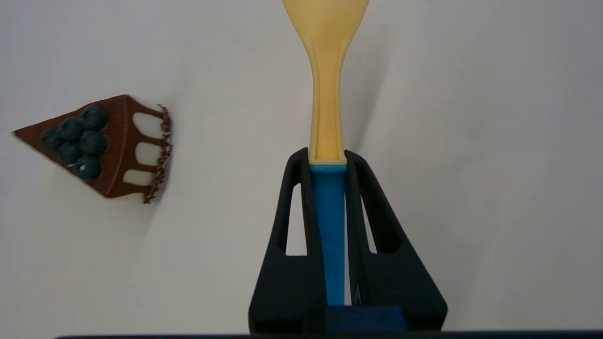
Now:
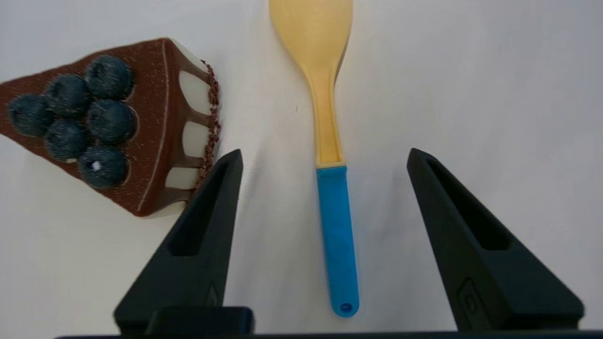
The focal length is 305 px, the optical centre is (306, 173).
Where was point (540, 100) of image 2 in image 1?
[389, 122]
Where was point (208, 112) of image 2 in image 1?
[160, 136]
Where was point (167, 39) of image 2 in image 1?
[127, 95]
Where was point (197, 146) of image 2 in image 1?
[150, 158]
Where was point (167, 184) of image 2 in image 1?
[125, 180]
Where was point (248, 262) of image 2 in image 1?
[188, 238]
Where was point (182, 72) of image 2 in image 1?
[136, 114]
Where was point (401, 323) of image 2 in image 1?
hidden
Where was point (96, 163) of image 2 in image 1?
[83, 165]
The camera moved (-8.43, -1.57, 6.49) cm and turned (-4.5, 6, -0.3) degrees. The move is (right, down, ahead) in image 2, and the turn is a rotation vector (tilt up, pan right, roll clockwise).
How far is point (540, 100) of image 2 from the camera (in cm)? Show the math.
Match in image 1: (389, 122)
Lens distortion: small
Corrected for the turn = (389, 122) rotated by (4.5, -6, 0.3) degrees = (357, 99)
Parallax in x = 357 − 540 = -183 px
Pixels from centre = 357 − 306 = 51 px
Depth = (focal length × move right − pixels from centre × move ahead) ÷ parallax = (305 × (-8.43) − 51 × 6.49) ÷ (-183) = (-2571.15 − 330.99) ÷ (-183) = -2902.14 ÷ (-183) = 15.9 cm
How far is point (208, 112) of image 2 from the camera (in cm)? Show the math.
Match in image 1: (160, 136)
Lens distortion: small
Corrected for the turn = (160, 136) rotated by (4.5, -6, 0.3) degrees = (116, 108)
Parallax in x = 116 − 208 = -92 px
Pixels from centre = 116 − 306 = -190 px
Depth = (focal length × move right − pixels from centre × move ahead) ÷ parallax = (305 × (-8.43) − (-190) × 6.49) ÷ (-92) = (-2571.15 − (-1233.1)) ÷ (-92) = -1338.05 ÷ (-92) = 14.5 cm
